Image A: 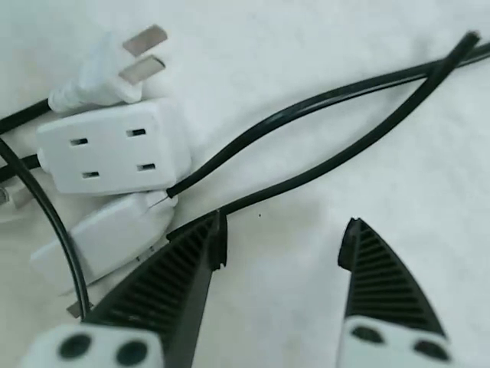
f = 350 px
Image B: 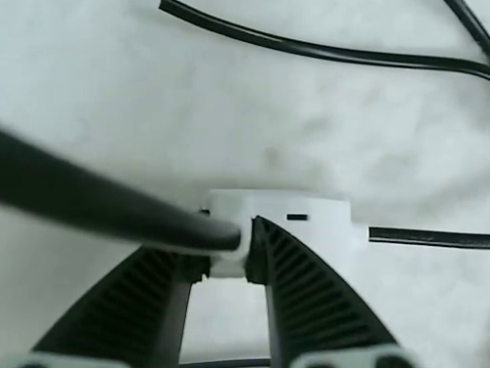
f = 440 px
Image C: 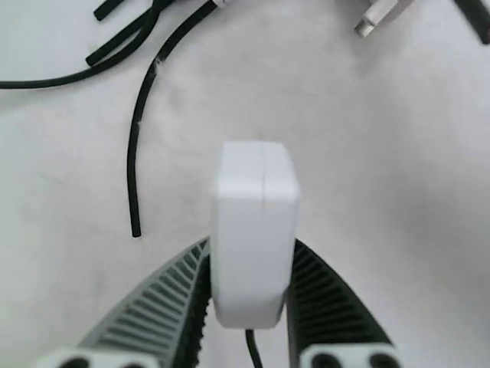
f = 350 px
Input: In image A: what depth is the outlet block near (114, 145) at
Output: about 13 cm
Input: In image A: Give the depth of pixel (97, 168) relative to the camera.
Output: about 13 cm
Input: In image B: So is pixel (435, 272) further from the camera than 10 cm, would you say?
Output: yes
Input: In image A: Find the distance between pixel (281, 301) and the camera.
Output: about 16 cm
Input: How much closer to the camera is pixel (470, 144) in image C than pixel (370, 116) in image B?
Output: 3 cm
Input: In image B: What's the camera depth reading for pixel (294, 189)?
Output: about 17 cm
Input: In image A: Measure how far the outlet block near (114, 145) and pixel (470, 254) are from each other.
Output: about 15 cm
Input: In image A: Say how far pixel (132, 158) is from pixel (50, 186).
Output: about 5 cm
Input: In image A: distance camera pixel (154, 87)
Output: about 13 cm
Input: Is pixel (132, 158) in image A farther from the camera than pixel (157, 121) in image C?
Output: no
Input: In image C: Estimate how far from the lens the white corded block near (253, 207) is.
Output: about 9 cm
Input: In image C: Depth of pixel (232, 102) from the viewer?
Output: about 15 cm
